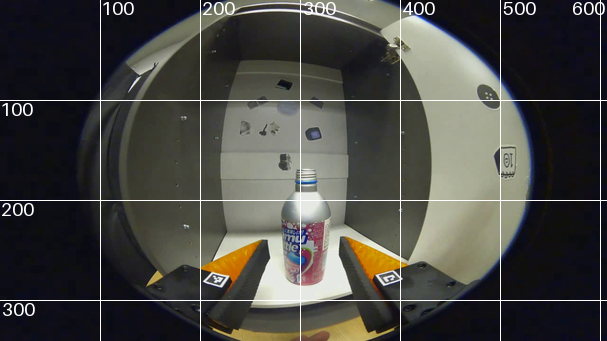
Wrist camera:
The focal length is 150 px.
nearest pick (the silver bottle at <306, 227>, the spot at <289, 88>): the silver bottle at <306, 227>
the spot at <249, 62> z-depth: 36.4 cm
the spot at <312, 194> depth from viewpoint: 17.9 cm
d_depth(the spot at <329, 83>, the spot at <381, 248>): 17.9 cm
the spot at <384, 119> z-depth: 29.3 cm
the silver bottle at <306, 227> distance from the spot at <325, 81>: 52.3 cm
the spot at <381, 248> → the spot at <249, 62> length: 72.9 cm
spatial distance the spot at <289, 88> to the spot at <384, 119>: 31.3 cm
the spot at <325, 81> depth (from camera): 44.7 cm
